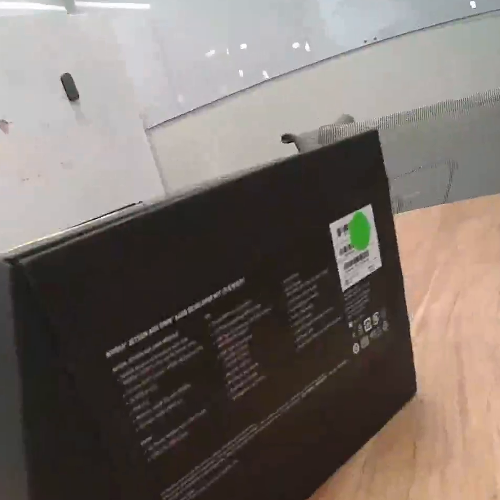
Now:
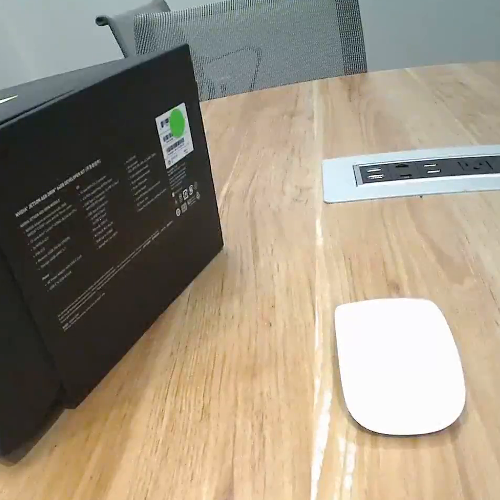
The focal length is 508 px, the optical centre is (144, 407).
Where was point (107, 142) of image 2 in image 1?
[256, 256]
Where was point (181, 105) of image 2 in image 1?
[367, 208]
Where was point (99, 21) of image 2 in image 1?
[285, 139]
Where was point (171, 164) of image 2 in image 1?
[349, 285]
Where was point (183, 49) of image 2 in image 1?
[366, 137]
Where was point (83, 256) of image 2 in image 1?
[208, 410]
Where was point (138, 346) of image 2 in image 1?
out of view
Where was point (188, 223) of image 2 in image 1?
[369, 364]
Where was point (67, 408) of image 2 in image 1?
out of view
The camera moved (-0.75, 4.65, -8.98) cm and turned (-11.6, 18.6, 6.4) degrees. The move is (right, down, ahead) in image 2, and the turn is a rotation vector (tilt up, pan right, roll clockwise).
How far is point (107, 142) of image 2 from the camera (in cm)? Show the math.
In image 1: (256, 256)
Lens distortion: too large to triangulate
Depth by eye ≈ 28.1 cm
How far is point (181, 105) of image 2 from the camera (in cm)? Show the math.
In image 1: (367, 208)
Lens distortion: too large to triangulate
Depth by eye ≈ 32.7 cm
